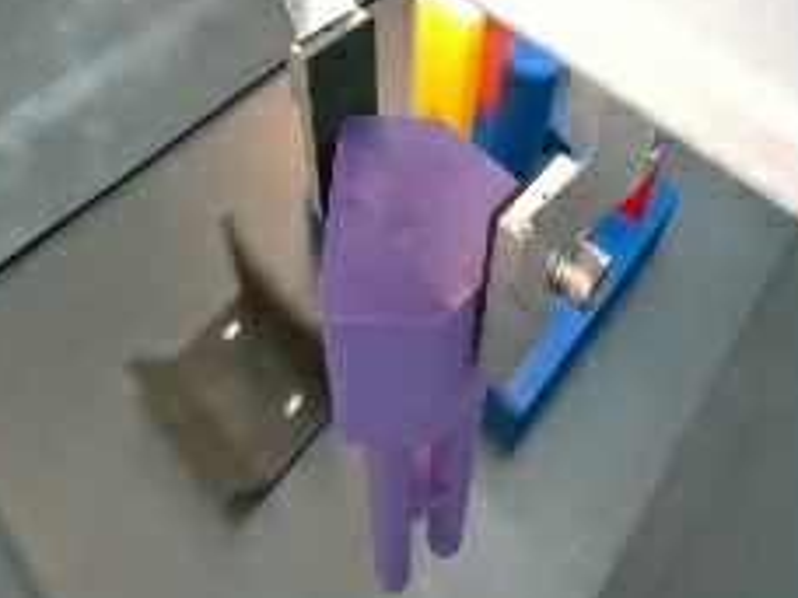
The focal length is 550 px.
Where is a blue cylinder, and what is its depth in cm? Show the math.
Location: (530, 75)
Endpoints: (502, 104), (547, 110)
Span in pixels = sqrt((547 - 502)**2 + (110 - 104)**2) = 45 px
Physical span ~ 3.2 cm
Distance = focal length * physical span / span in pixels = 550 * 3.2 / 45 = 39.1 cm
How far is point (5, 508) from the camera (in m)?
0.391
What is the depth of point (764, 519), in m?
0.328
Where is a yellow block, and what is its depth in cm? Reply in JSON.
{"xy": [446, 40], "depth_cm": 41.3}
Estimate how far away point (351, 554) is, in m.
0.383
